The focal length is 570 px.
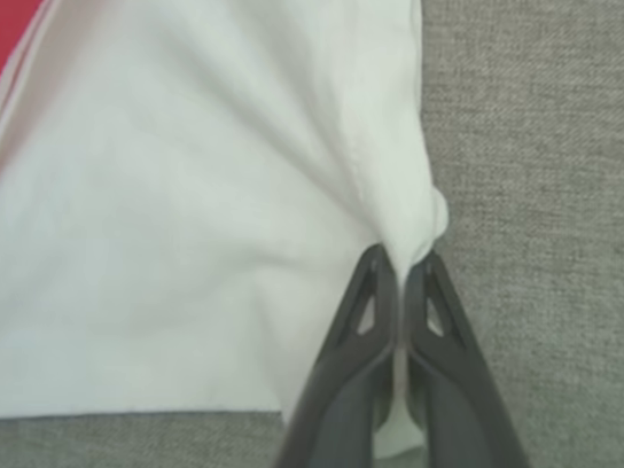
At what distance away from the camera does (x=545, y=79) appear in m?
0.11

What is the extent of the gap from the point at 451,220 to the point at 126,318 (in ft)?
0.23

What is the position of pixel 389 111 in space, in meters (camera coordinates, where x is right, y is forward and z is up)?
(0.015, 0.106, 0.023)

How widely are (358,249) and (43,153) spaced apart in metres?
0.07

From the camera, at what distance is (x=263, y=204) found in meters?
0.12

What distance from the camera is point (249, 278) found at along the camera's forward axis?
4.55 inches

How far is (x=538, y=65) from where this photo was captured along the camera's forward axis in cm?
11.5

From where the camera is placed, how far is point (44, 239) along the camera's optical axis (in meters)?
0.13

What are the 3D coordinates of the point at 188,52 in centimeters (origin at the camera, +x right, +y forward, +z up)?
(-2.6, 12.4, 3.9)

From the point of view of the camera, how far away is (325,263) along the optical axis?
0.363 feet

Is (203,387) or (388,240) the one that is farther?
(203,387)

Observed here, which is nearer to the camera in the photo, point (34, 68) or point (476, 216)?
point (476, 216)

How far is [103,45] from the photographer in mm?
130

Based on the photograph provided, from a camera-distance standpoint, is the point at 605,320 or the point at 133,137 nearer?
the point at 605,320

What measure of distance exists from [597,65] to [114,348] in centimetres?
11.7

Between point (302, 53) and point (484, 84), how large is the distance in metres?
0.04

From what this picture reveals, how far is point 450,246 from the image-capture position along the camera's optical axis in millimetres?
111

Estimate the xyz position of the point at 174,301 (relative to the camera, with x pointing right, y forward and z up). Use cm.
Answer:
(-2.8, 12.0, -1.4)

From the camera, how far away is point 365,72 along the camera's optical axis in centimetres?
11.0

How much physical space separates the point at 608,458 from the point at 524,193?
0.166 feet

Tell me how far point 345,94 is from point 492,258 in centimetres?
4.3
